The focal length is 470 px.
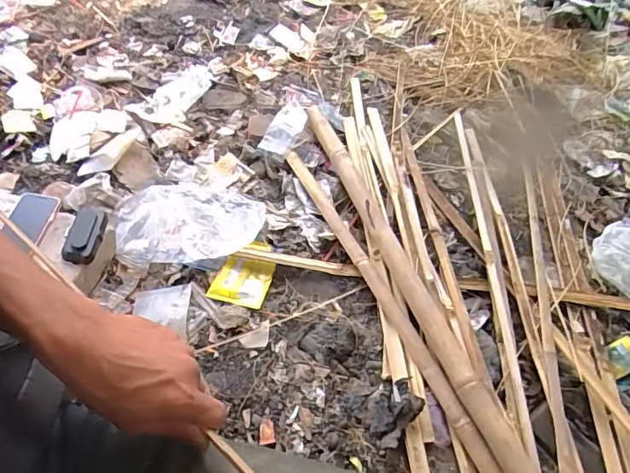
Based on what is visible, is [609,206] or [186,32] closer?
[609,206]

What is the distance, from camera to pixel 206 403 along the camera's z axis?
1.250ft

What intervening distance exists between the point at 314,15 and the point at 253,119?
1.596ft

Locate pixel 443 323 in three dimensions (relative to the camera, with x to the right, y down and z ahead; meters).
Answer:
(0.215, 0.145, 0.794)

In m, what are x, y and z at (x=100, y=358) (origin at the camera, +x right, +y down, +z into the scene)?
(-0.161, 0.091, 0.356)

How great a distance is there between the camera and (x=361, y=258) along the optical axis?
2.928ft

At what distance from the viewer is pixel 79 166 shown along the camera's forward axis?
1.00 meters

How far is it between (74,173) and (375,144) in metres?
0.65

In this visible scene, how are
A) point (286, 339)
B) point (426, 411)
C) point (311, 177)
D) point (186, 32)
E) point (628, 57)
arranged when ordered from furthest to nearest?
1. point (628, 57)
2. point (186, 32)
3. point (311, 177)
4. point (286, 339)
5. point (426, 411)

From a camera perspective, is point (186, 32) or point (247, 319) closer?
point (247, 319)

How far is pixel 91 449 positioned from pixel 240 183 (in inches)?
27.33

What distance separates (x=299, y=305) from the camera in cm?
86.8

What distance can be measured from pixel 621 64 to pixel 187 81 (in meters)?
1.28

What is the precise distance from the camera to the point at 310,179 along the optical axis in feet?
3.40

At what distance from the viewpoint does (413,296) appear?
835 millimetres

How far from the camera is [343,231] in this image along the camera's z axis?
943 mm

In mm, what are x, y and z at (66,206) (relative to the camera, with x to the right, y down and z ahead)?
(-483, -59, 921)

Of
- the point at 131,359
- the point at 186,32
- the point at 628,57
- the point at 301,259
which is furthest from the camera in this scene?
the point at 628,57

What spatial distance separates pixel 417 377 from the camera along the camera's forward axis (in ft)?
2.45

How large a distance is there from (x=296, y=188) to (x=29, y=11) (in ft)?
2.98

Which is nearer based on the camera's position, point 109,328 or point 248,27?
point 109,328

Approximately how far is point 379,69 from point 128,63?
650 mm

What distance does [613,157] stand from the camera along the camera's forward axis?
1.17m
